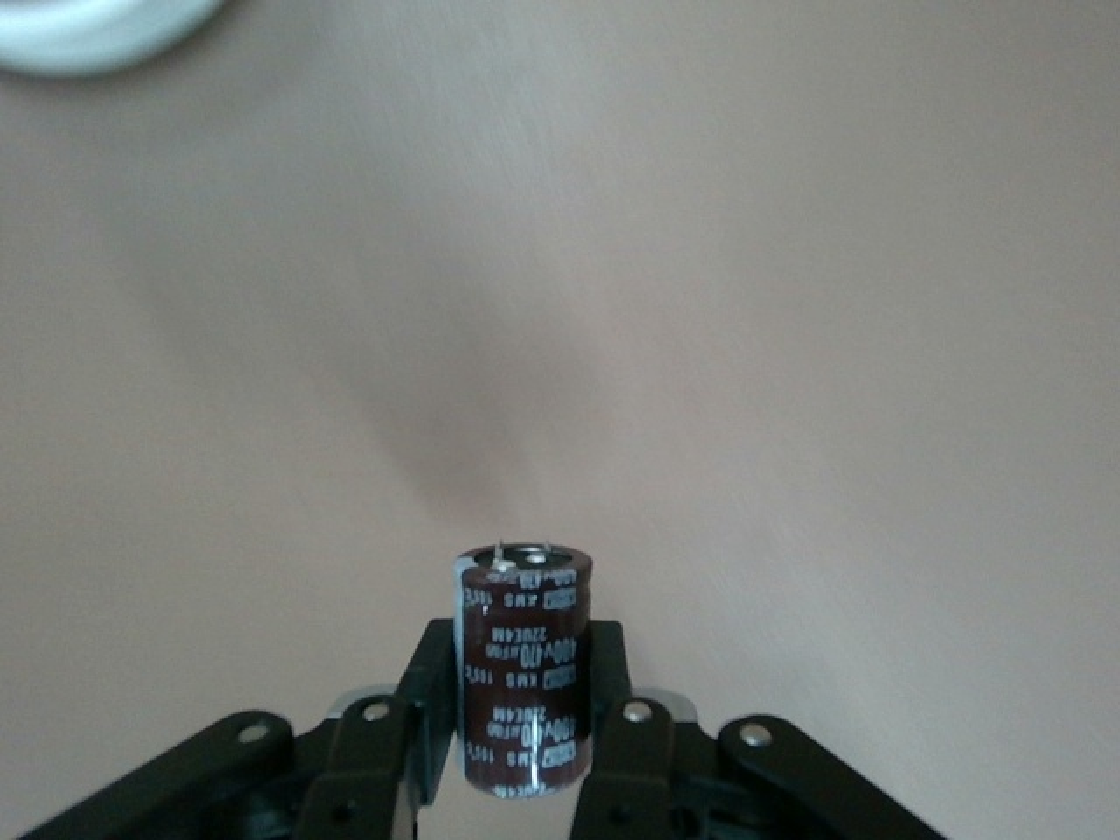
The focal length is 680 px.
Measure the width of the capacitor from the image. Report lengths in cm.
2.6 cm

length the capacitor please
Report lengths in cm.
4.9 cm

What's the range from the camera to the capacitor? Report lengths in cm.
13.1 cm

